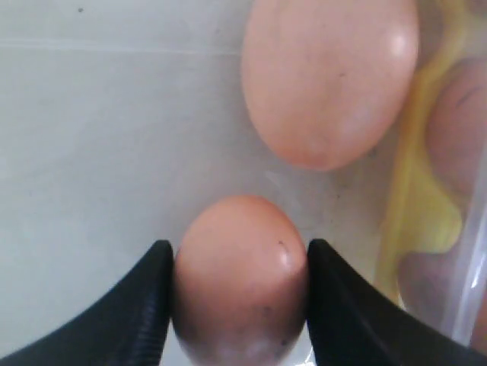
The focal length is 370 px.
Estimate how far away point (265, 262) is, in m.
0.095
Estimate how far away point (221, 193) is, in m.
0.134
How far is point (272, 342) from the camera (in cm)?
9.4
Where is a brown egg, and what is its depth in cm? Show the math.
Position in the image: (240, 267)
Opposite edges: (174, 280), (307, 280)
Apparent size = 307 - 174 = 133 px
True size: about 3.6 cm
Depth = focal length * true size / apparent size = 370 * 3.6 / 133 = 10.0 cm
